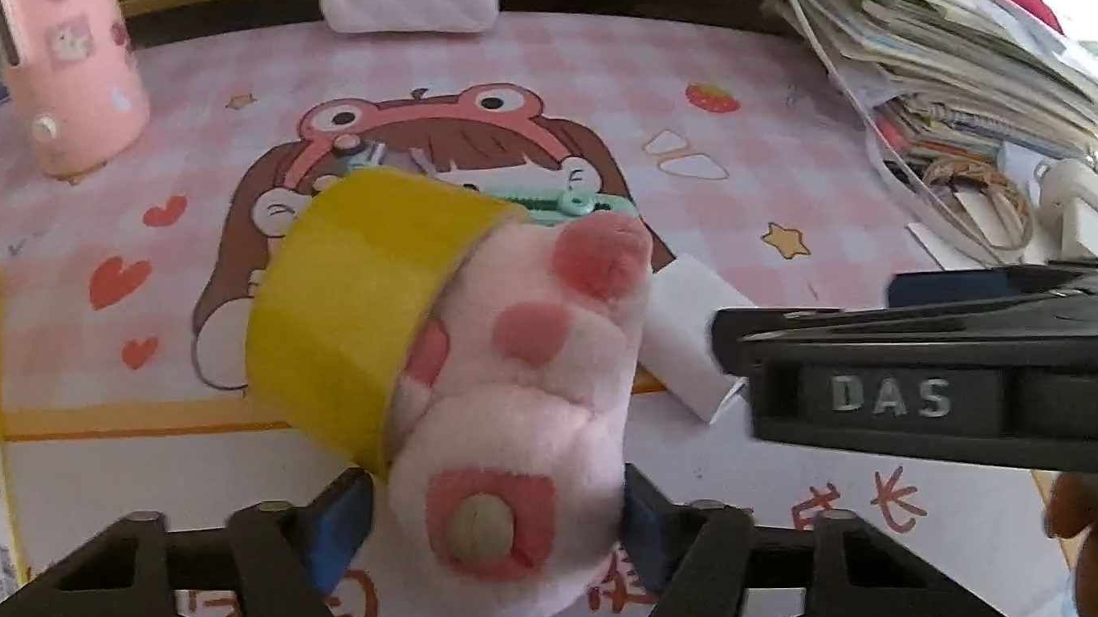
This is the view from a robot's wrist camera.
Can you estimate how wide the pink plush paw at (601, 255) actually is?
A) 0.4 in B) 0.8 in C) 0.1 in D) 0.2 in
B)
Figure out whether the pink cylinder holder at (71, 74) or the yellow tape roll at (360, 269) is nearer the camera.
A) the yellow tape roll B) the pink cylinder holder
A)
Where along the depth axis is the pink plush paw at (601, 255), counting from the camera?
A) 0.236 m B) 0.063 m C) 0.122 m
C)
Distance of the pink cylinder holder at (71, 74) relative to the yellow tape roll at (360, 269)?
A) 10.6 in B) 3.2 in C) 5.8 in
A)
